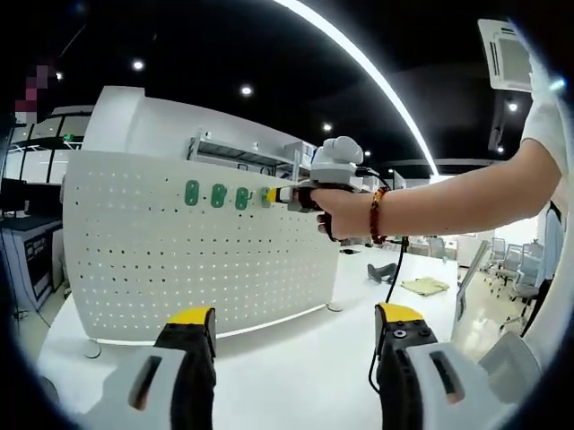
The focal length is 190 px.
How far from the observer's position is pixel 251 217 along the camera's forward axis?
0.389 metres

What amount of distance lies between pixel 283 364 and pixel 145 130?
294.6 cm

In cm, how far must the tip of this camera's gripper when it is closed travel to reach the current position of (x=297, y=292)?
39.8

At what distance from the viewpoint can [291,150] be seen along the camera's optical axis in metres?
3.082

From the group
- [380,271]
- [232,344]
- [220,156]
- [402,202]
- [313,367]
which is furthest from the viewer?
[220,156]

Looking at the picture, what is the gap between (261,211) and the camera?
0.401m

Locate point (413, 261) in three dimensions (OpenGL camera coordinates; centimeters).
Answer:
(103.1, -35.1, -134.5)

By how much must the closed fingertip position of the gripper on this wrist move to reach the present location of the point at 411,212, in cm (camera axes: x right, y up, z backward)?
(13.2, 5.8, -5.2)

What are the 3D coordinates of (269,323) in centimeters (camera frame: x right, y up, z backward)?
(-5.7, -27.3, -44.2)

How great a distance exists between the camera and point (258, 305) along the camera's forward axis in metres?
0.417

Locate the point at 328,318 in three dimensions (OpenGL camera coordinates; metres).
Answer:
(0.110, -0.292, -0.500)

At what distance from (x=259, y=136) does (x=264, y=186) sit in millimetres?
3030

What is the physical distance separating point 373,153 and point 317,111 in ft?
7.782

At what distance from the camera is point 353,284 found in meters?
0.814

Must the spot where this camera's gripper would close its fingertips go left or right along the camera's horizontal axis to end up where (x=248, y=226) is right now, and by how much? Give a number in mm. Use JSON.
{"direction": "left", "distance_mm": 85}

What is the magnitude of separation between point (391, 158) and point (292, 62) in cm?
401.0

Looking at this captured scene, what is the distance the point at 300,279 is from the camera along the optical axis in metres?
0.496

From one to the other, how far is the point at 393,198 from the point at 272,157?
2559 millimetres

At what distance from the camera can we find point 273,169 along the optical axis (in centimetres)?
321.3

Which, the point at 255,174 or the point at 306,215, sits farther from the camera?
the point at 306,215

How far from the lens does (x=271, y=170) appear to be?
3203mm

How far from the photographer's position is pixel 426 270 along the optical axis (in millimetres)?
1029

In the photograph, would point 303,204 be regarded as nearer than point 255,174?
Yes

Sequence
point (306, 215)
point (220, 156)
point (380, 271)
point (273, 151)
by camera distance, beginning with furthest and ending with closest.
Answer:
1. point (273, 151)
2. point (220, 156)
3. point (380, 271)
4. point (306, 215)

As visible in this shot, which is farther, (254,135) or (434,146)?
(434,146)

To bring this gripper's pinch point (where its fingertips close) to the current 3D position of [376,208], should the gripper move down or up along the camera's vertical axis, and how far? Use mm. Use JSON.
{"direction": "up", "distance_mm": 64}

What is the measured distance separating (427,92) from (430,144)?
6.327 ft
